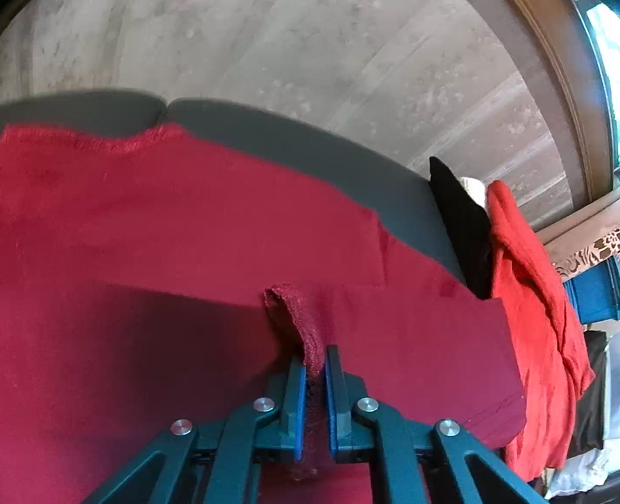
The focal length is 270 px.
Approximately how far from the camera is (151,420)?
0.08 meters

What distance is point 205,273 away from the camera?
0.432ft

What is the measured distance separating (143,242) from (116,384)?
0.07 metres

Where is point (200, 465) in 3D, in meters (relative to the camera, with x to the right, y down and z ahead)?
(-0.033, 0.061, 0.054)

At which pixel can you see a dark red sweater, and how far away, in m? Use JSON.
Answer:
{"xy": [148, 247], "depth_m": 0.123}

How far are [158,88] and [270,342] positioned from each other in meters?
0.35

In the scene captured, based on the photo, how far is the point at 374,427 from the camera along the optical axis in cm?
6.6

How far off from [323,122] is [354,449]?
0.42 metres

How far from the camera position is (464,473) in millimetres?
40

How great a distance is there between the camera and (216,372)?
108mm

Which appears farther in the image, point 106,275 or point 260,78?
point 260,78

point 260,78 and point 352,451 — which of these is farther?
point 260,78

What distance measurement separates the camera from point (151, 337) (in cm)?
10.2

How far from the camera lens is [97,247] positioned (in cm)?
10.8

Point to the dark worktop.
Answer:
[303,148]

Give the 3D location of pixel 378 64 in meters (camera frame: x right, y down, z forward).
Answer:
(0.091, -0.259, 0.290)

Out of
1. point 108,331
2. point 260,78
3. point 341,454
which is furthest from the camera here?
point 260,78

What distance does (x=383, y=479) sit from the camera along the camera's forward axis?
0.04 m

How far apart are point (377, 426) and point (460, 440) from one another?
2.6 cm
